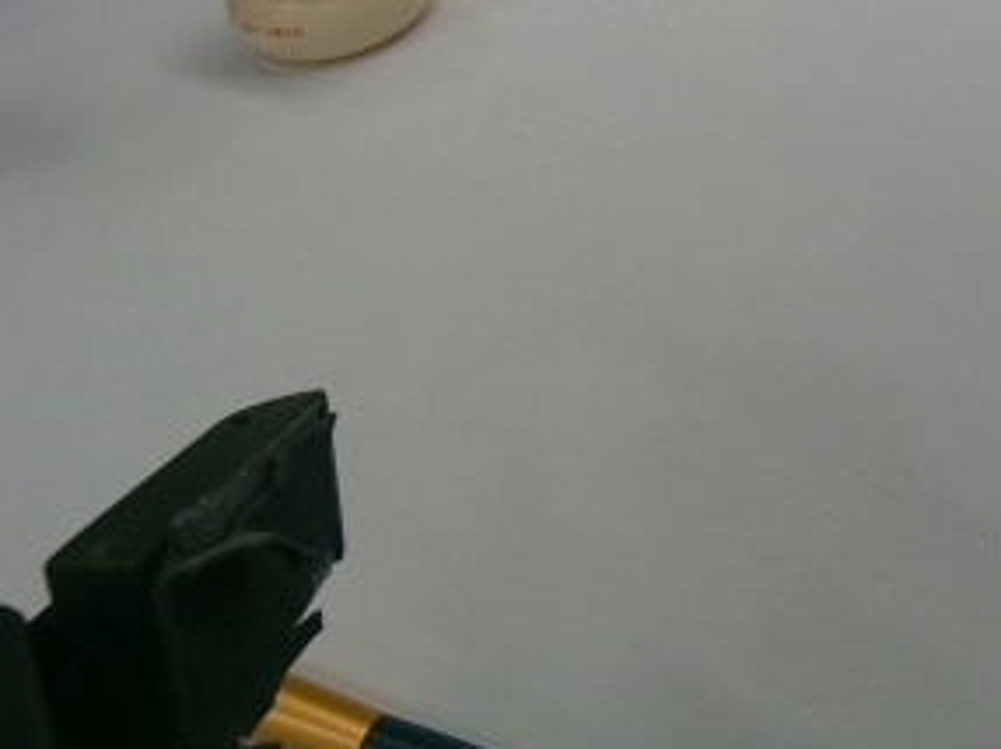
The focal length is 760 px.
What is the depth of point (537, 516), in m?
0.193
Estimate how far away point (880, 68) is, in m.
0.299
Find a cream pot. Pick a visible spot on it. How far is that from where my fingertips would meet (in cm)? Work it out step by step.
Where the fingertips would meet: pixel (660, 435), depth ≈ 11.2 cm
Cream pot: pixel (327, 12), depth ≈ 34.5 cm
Ahead = object depth - fingertip depth = 34.5 - 11.2 = 23.3 cm
Right of the fingertips ≈ -13.4 cm
Down from the fingertips ≈ -18.0 cm
Distance = sqrt(ahead^2 + right^2 + down^2) = sqrt(23.3^2 + (-13.4)^2 + (-18.0)^2) = 32.3 cm
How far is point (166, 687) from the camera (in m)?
0.062
